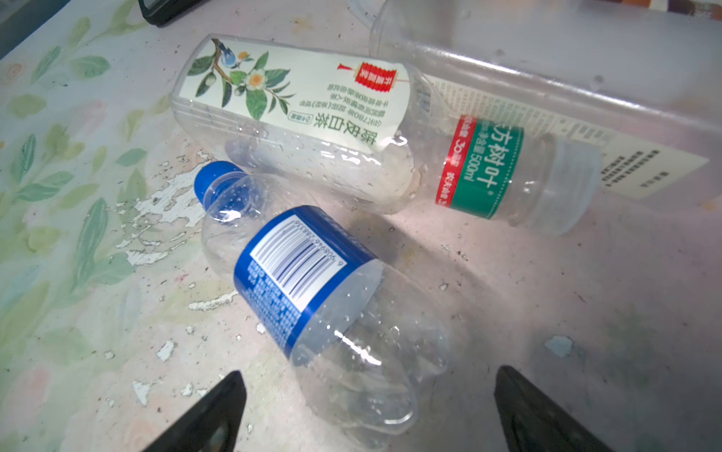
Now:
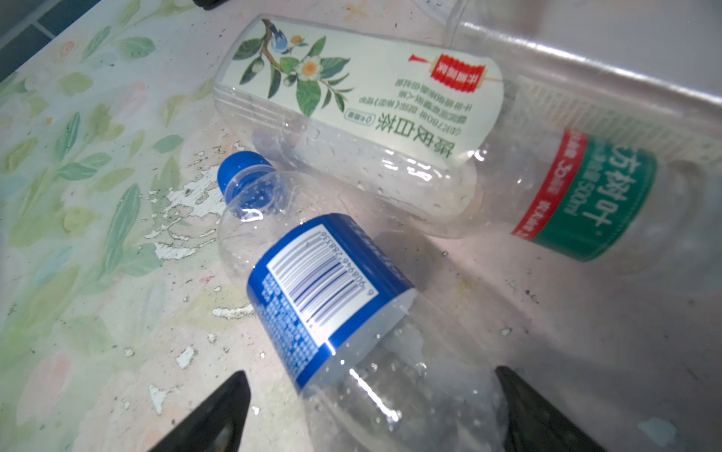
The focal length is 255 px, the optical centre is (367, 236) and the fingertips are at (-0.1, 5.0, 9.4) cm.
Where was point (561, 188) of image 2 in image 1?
[460, 161]
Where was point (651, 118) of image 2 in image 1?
[524, 103]
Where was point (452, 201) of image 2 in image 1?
[380, 179]
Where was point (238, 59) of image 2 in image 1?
[192, 75]
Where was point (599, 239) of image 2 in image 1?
[492, 197]
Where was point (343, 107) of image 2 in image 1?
[286, 110]
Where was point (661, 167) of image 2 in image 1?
[530, 138]
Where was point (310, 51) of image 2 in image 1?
[255, 64]
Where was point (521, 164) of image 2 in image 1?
[429, 145]
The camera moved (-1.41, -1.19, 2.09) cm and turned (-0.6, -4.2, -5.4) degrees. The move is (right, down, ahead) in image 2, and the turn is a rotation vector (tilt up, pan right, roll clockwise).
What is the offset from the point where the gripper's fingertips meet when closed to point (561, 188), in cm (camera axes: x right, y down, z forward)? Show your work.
In image 1: (460, 161)
Lens distortion: small
Without the rotation = (460, 161) rotated by (0.6, 4.2, 5.4) degrees = (489, 166)
Shift in x = 489 - 561 = -72 px
Pixels from centre = 489 - 367 = 122 px
Depth = (focal length * move right - pixels from centre * move ahead) / shift = (255 * (-1.41) - 122 * 2.09) / (-72) = (-359.55 - 254.98) / (-72) = -614.53 / (-72) = 8.5 cm
Right of the camera = (x - centre x) * depth / focal length = (561 - 367) * 8.5 / 255 = 6.5 cm
Down from the camera = (y - centre y) * depth / focal length = (188 - 236) * 8.5 / 255 = -1.6 cm
From the fingertips = (right, down, depth) - fingertips = (6.5, -1.6, 8.5) - (-0.1, 5.0, 9.4) = (6.6, -6.6, -0.9) cm
Between the fingers? no
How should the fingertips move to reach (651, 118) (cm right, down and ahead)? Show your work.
In image 1: (524, 103)
Lens distortion: small
Without the rotation = (524, 103) rotated by (0.6, 4.2, 5.4) degrees = (565, 110)
Shift in x = 565 - 651 = -86 px
Pixels from centre = 565 - 367 = 198 px
Depth = (focal length * move right - pixels from centre * move ahead) / shift = (255 * (-1.41) - 198 * 2.09) / (-86) = (-359.55 - 413.82) / (-86) = -773.37 / (-86) = 9.0 cm
Right of the camera ~ 10.1 cm
Down from the camera ~ -4.0 cm
From the fingertips = (right, down, depth) - fingertips = (10.1, -4.0, 9.0) - (-0.1, 5.0, 9.4) = (10.2, -9.0, -0.4) cm
Between the fingers? no
